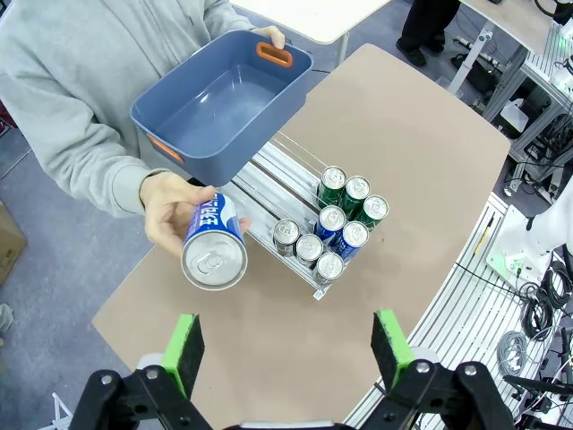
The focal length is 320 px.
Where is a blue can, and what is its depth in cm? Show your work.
Location: (351, 239)
Endpoints: (342, 232), (359, 247)
Size in pixels = sqrt((359 - 342)**2 + (247 - 232)**2) = 23 px
Actual size ~ 4.4 cm
Depth = focal length * actual size / size in pixels = 320 * 4.4 / 23 = 61.2 cm
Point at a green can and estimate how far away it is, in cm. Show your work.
Location: (333, 179)
Endpoints: (318, 184), (342, 191)
Size in pixels = sqrt((342 - 318)**2 + (191 - 184)**2) = 25 px
Actual size ~ 5.1 cm
Depth = focal length * actual size / size in pixels = 320 * 5.1 / 25 = 65.3 cm
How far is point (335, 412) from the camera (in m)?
0.616
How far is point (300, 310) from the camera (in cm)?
69.3
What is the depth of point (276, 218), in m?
0.756
